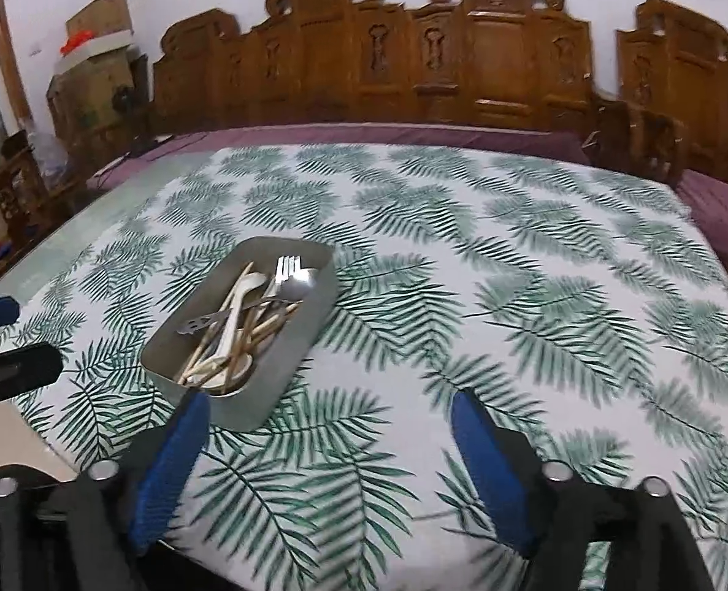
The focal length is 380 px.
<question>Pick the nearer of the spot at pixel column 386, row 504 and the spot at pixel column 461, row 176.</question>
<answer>The spot at pixel column 386, row 504</answer>
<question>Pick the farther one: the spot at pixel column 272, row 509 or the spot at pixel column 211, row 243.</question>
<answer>The spot at pixel column 211, row 243</answer>
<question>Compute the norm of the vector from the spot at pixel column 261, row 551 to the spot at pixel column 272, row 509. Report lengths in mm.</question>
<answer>About 35 millimetres</answer>
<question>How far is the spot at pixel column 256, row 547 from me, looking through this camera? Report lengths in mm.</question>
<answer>About 213 millimetres</answer>
